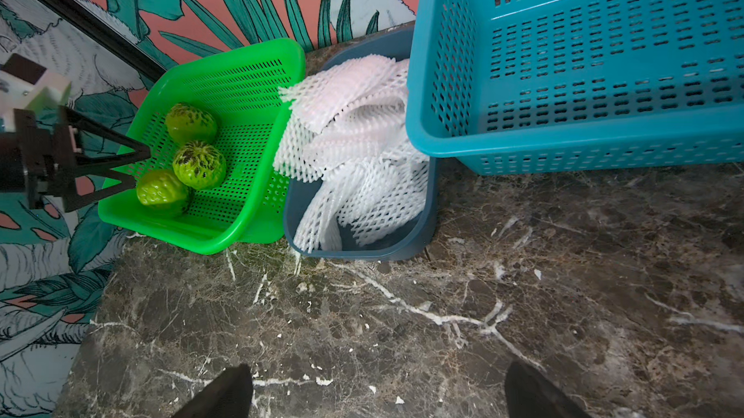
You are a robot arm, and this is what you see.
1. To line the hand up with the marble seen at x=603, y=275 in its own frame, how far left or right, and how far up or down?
The sideways and vertical offset from the gripper's axis to the marble seen at x=603, y=275 is 18.2 centimeters right and 4.5 centimeters down.
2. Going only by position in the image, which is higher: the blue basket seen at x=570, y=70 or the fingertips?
The blue basket seen at x=570, y=70 is higher in the image.
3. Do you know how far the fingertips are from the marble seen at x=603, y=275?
22.2 centimeters, roughly.
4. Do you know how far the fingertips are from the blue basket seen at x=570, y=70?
33.1 centimeters, roughly.
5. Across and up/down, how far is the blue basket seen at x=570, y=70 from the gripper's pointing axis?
The gripper should go 19.5 centimeters right and 9.3 centimeters up.
